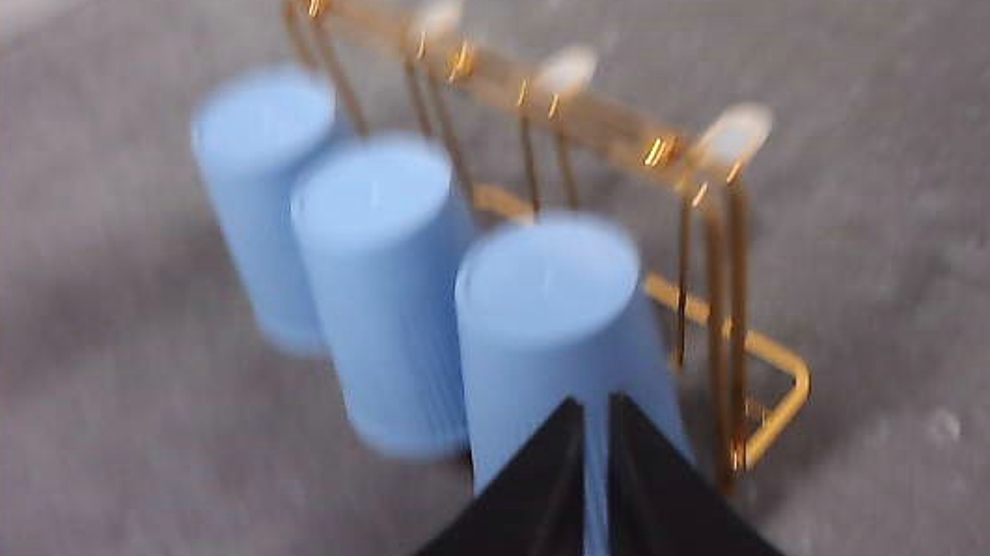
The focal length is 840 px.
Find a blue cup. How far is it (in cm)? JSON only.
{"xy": [554, 314], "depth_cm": 24.1}
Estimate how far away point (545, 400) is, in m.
0.246
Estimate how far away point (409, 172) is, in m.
0.296
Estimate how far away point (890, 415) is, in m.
0.364
